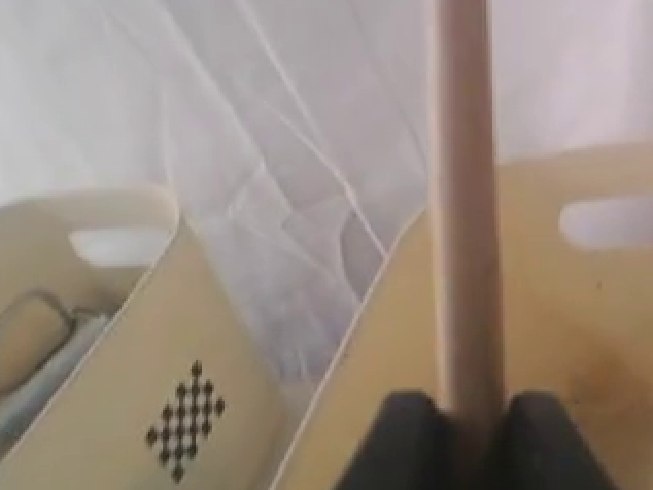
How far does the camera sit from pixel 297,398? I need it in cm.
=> around 58.3 cm
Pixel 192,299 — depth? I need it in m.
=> around 0.502 m
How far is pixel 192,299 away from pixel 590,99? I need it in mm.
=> around 216 mm
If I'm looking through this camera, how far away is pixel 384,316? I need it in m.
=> around 0.384 m
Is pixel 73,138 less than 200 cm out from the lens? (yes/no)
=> yes
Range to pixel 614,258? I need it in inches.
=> around 17.3 in
